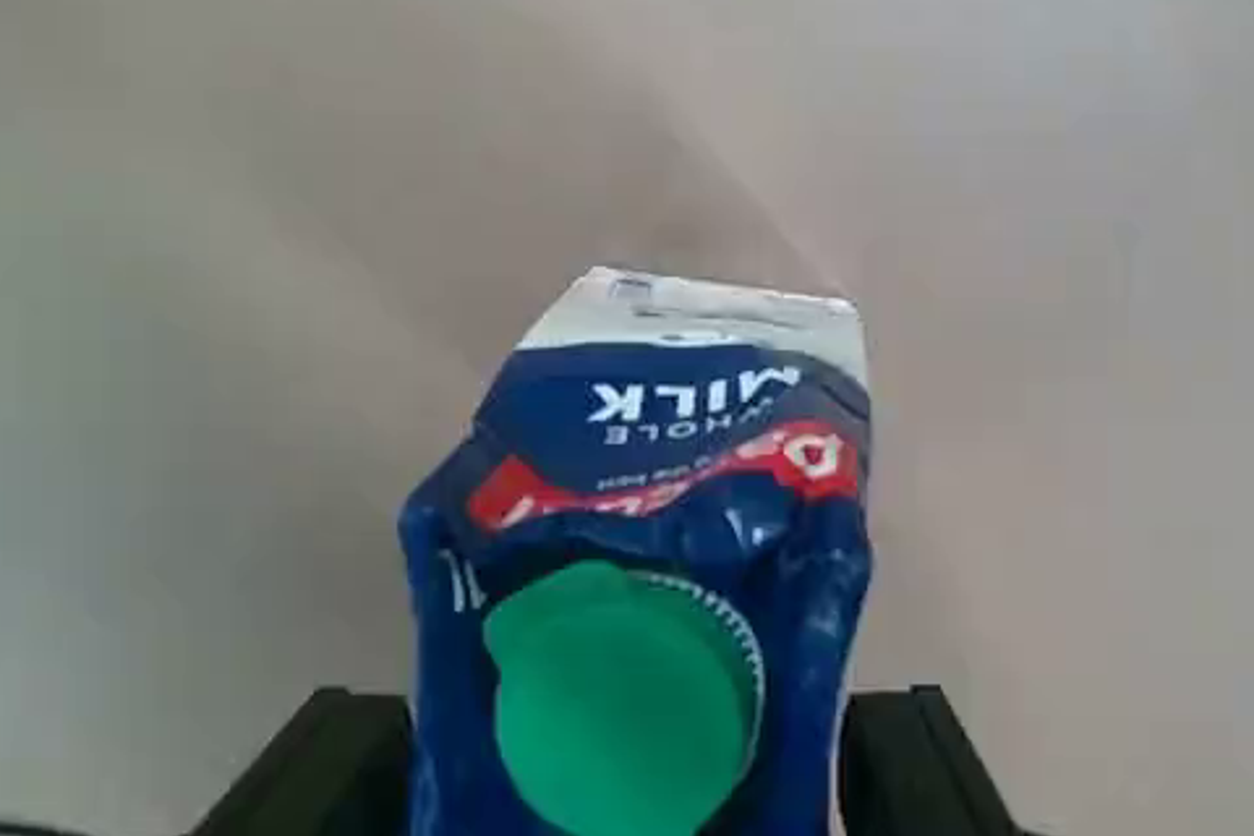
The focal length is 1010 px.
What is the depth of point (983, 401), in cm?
30.1
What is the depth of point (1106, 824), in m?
0.348
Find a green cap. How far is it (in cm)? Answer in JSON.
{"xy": [628, 675], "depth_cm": 11.8}
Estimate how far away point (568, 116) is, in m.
0.284
